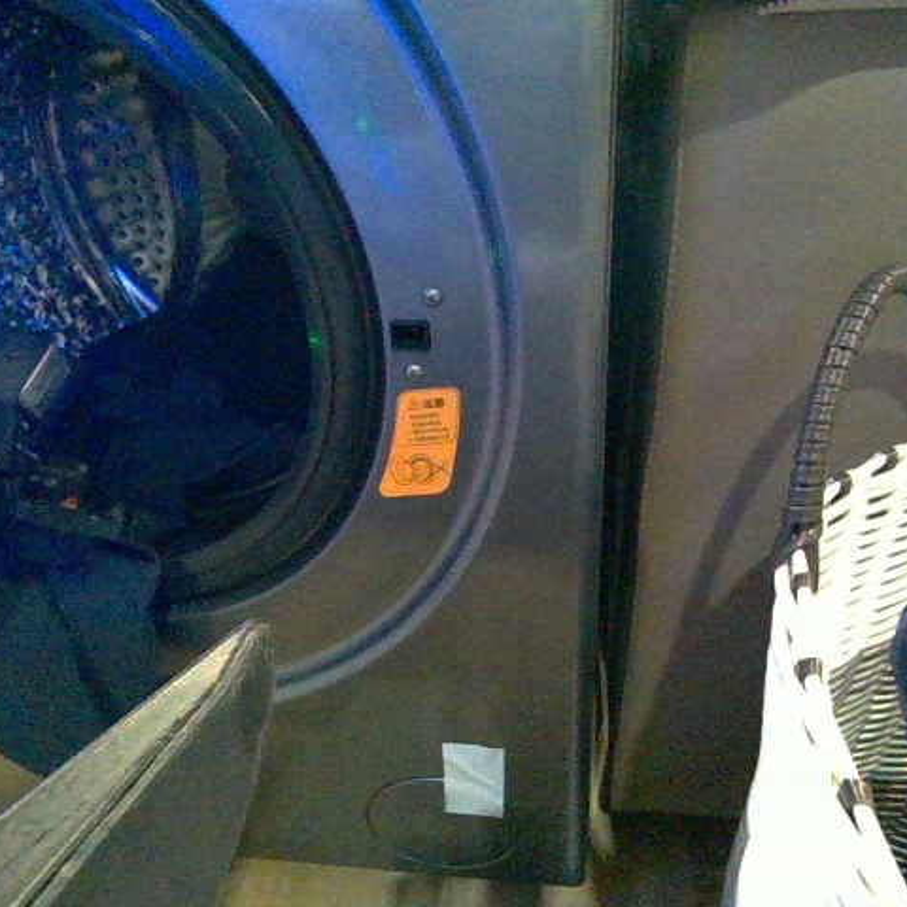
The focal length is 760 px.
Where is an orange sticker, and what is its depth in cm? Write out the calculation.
Position in the image: (424, 429)
Edge pixels: (394, 437), (457, 449)
Span in pixels = √((457 - 394)² + (449 - 437)²) = 64 px
Real span ≈ 3.2 cm
Depth = focal length · real span / span in pixels = 760 · 3.2 / 64 = 38.0 cm
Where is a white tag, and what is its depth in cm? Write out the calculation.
Position in the image: (475, 770)
Edge pixels: (444, 780), (503, 780)
Span in pixels = 503 - 444 = 59 px
Real span ≈ 4.0 cm
Depth = focal length · real span / span in pixels = 760 · 4.0 / 59 = 51.5 cm
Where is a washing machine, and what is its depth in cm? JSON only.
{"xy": [371, 180], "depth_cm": 30.9}
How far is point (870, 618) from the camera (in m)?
0.366
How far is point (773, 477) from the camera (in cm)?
38.3
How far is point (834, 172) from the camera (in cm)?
30.7
